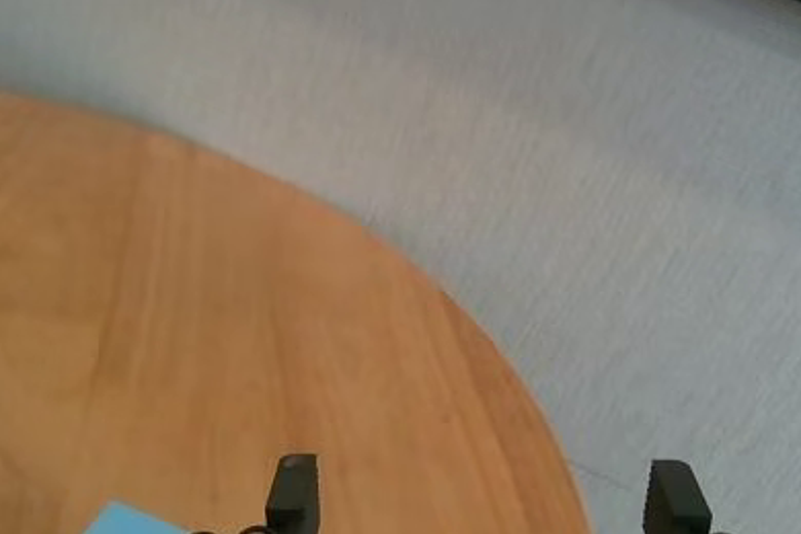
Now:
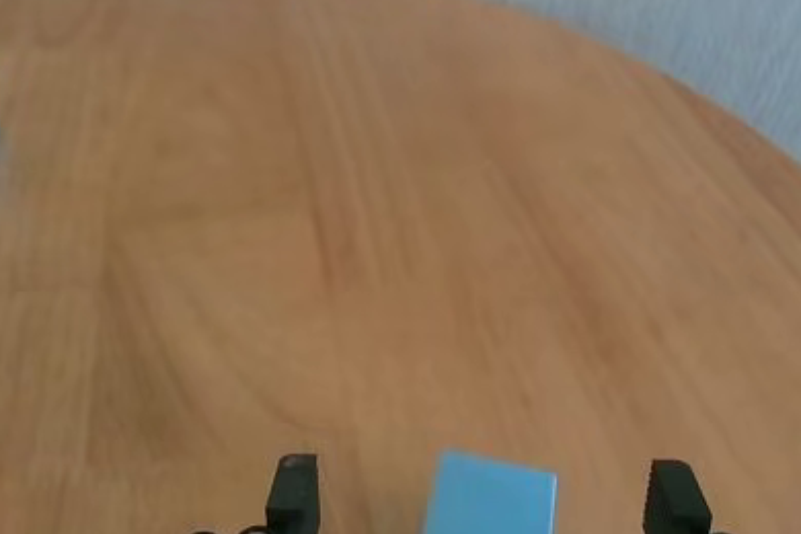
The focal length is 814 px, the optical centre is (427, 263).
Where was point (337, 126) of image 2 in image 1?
[154, 268]
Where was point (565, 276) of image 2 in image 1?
[289, 416]
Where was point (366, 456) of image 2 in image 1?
[67, 510]
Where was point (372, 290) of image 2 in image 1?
[127, 393]
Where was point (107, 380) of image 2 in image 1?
out of view
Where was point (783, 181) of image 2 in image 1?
[498, 386]
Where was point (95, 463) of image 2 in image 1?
out of view
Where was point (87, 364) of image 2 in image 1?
out of view
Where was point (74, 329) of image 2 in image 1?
out of view
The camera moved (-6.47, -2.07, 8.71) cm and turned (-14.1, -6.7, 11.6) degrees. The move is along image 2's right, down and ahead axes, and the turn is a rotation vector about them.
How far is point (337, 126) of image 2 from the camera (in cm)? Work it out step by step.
Match in image 1: (154, 268)
Lens distortion: small
Corrected for the turn = (154, 268) rotated by (14.1, 6.7, -11.6) degrees = (238, 114)
Parallax in x = 238 − 337 = -99 px
Pixels from centre = 238 − 427 = -189 px
Depth = (focal length × move right − pixels from centre × move ahead) / parallax = (814 × (-6.47) − (-189) × 8.71) / (-99) = (-5266.58 − (-1646.19)) / (-99) = -3620.39 / (-99) = 36.6 cm
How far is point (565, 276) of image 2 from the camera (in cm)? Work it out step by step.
Match in image 1: (289, 416)
Lens distortion: small
Corrected for the turn = (289, 416) rotated by (14.1, 6.7, -11.6) degrees = (399, 229)
Parallax in x = 399 − 565 = -166 px
Pixels from centre = 399 − 427 = -28 px
Depth = (focal length × move right − pixels from centre × move ahead) / parallax = (814 × (-6.47) − (-28) × 8.71) / (-166) = (-5266.58 − (-243.88)) / (-166) = -5022.7 / (-166) = 30.3 cm
